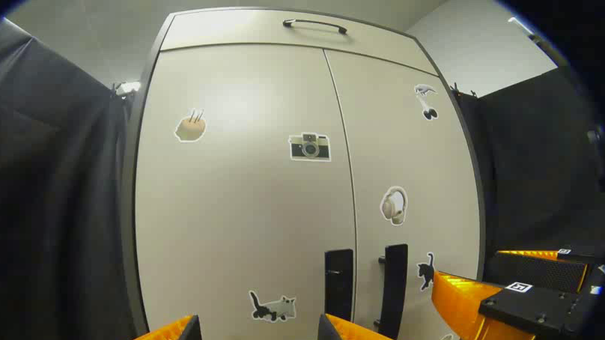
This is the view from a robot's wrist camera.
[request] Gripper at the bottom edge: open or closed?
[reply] It looks open, with a gap between the fingers.
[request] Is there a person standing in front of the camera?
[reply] No, there's no person in view.
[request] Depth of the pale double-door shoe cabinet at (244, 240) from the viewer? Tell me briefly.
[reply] About 241 mm.
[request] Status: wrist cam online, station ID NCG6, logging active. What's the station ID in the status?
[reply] The station ID is NCG6.
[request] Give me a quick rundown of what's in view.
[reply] A tall pale cabinet with two doors and a top panel with a handle fills the middle of the view, with several stickers on its doors, including a camera and headphones. Dark curtains hang on both sides. Black and orange gripper parts show along the bottom and at the lower right.
